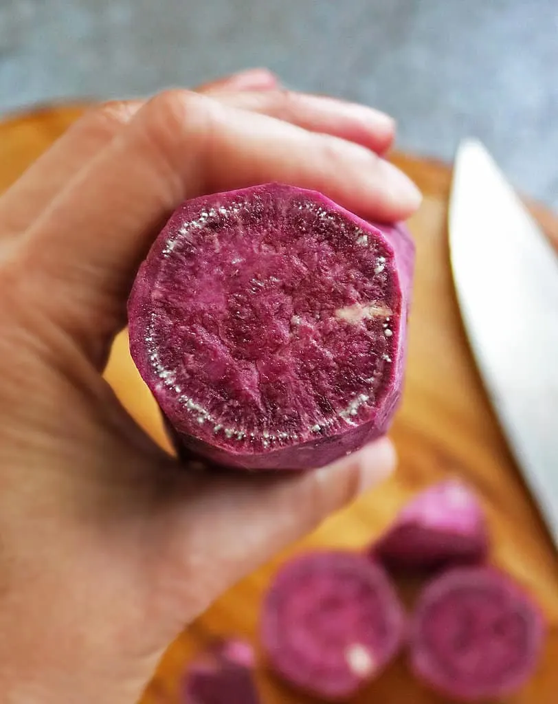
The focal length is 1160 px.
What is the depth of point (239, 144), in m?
0.262
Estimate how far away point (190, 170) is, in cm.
26.4
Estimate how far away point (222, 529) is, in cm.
28.5
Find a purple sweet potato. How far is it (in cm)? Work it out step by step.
Pixel: (273, 327)
Opposite edges: (251, 188), (295, 469)
Span in pixels = √((295 - 251)² + (469 - 188)²) = 284 px
Real span ≈ 5.5 cm
Depth = focal length × real span / span in pixels = 1160 × 5.5 / 284 = 22.5 cm
